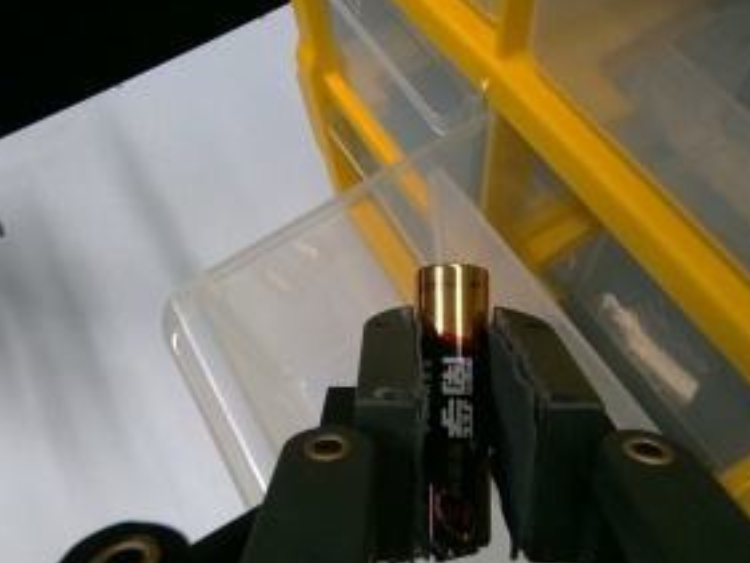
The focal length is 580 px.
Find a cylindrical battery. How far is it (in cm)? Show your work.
Position in the image: (452, 281)
Edge pixels: (451, 264), (462, 552)
Size in pixels = sqrt((462 - 451)^2 + (552 - 264)^2) = 288 px
Real size ≈ 4.7 cm
Depth = focal length * real size / size in pixels = 580 * 4.7 / 288 = 9.5 cm
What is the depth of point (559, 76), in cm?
12.4
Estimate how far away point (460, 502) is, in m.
0.089
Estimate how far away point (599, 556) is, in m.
0.069
